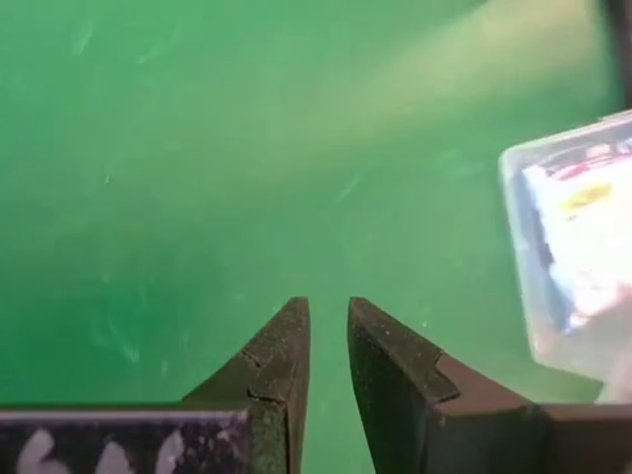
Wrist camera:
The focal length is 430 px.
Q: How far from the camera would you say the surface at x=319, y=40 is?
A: ~17.4 cm
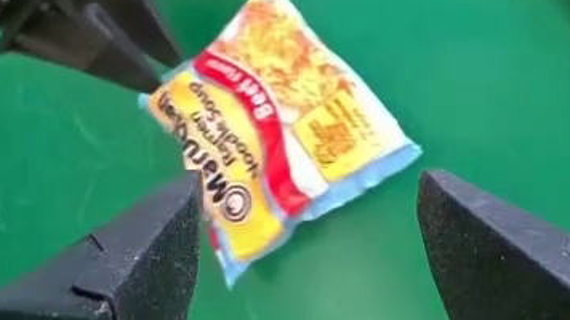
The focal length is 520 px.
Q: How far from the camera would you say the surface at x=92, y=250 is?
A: ~7.2 cm
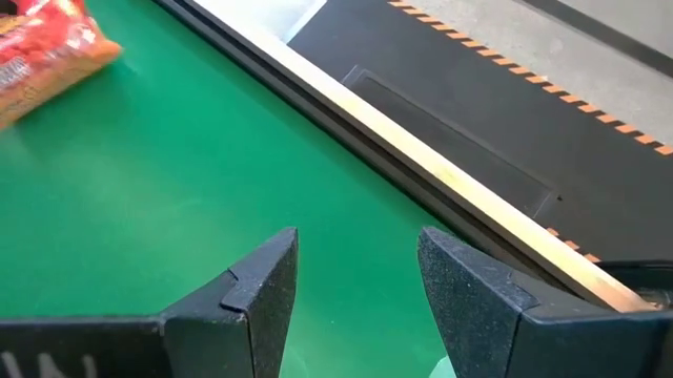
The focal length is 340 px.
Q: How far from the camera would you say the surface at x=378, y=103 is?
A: ~29.9 cm
